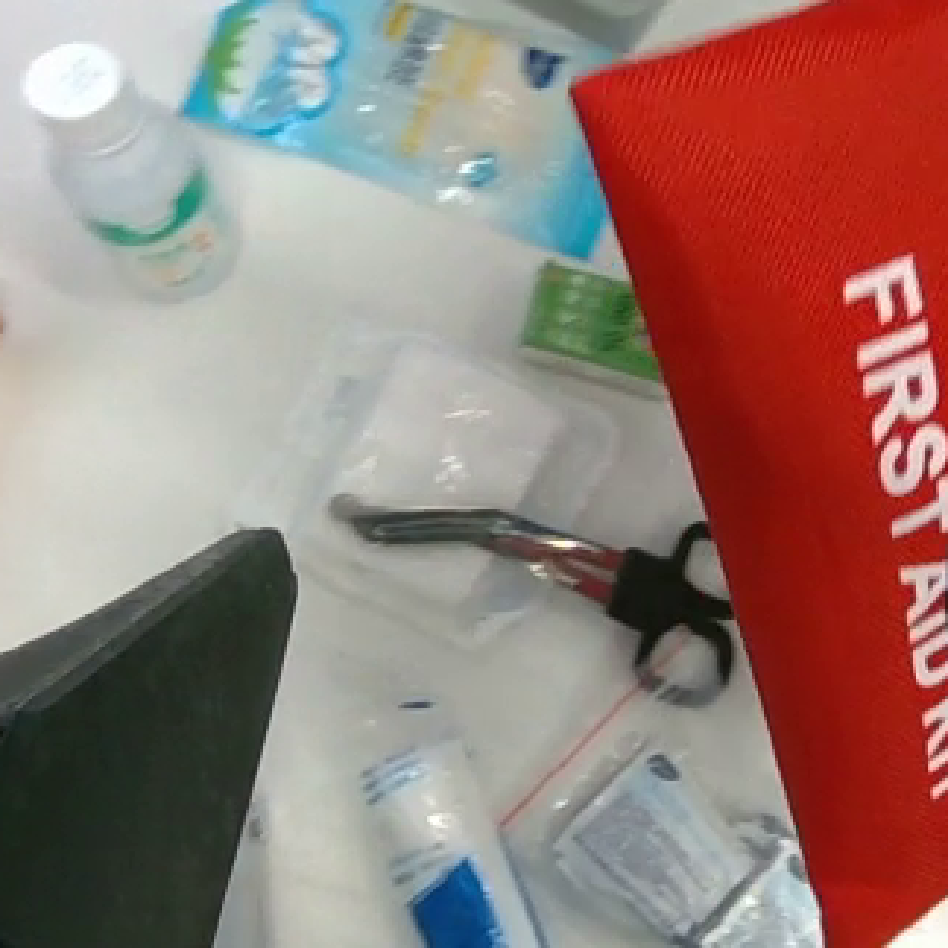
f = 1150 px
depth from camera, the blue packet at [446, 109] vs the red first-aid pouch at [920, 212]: farther
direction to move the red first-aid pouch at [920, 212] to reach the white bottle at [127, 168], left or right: left
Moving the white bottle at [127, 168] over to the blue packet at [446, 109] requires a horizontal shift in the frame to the right.
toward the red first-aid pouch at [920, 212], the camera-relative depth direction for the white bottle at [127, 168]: closer
